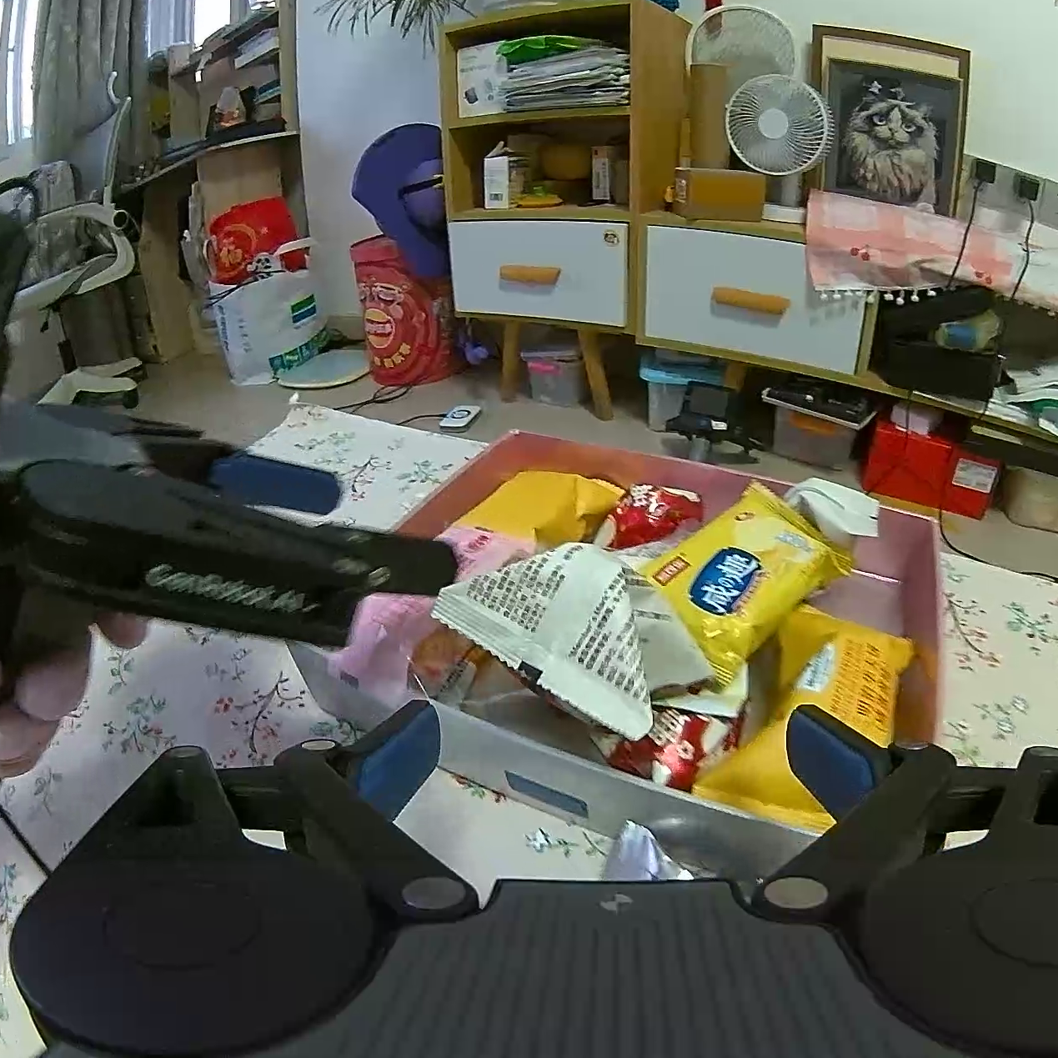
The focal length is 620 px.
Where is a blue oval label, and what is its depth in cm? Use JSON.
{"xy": [738, 575], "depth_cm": 23.8}
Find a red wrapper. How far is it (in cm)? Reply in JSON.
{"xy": [671, 746], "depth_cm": 19.7}
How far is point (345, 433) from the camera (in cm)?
46.7
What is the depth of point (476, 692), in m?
0.233
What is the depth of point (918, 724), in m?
0.207
